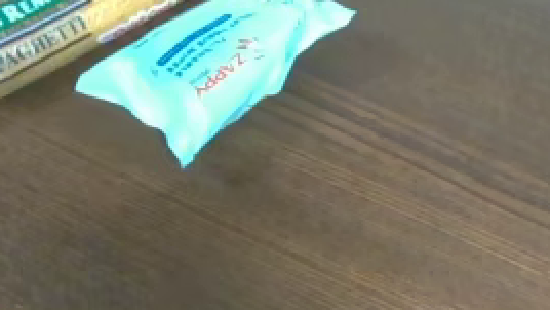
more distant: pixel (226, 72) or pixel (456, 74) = pixel (456, 74)
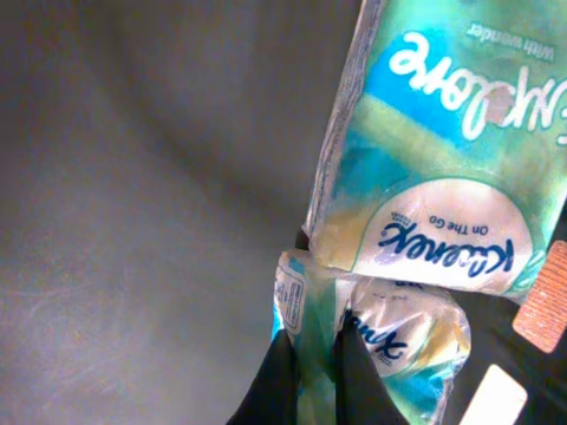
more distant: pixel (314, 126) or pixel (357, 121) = pixel (314, 126)
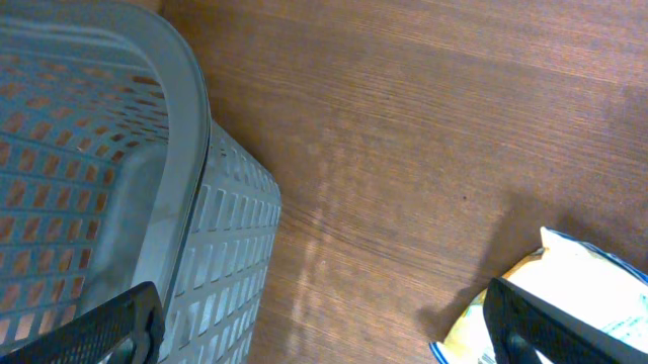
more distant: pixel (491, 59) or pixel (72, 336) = pixel (491, 59)
